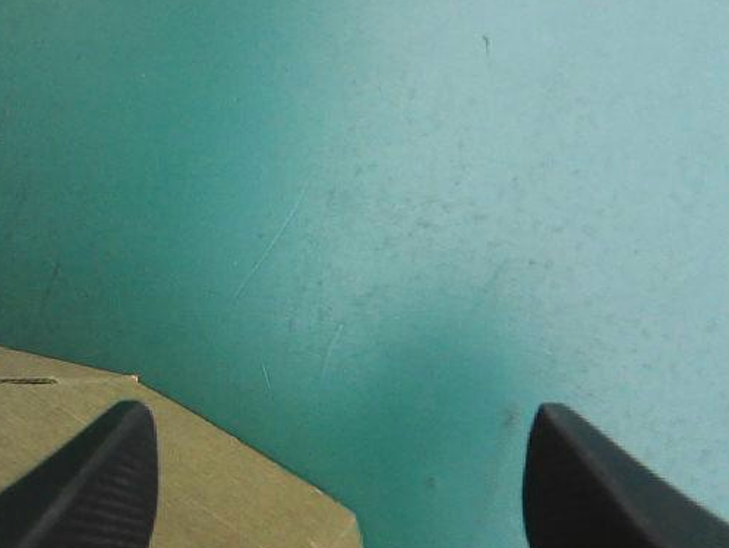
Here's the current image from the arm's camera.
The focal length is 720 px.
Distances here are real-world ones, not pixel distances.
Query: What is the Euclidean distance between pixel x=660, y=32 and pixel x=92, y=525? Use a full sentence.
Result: A string stretched from pixel x=660, y=32 to pixel x=92, y=525 would measure 26.4 cm.
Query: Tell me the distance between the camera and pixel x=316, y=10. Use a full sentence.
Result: Seen from the camera, pixel x=316, y=10 lies at a depth of 29.3 cm.
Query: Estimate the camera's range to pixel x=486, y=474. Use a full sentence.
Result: The camera is separated from pixel x=486, y=474 by 27.6 cm.
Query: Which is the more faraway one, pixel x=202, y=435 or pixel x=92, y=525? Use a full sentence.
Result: Seen from the camera, of pixel x=202, y=435 and pixel x=92, y=525 the further one is pixel x=202, y=435.
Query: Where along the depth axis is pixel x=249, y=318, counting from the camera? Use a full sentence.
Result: From the viewpoint of this photo, pixel x=249, y=318 is 29.1 cm away.
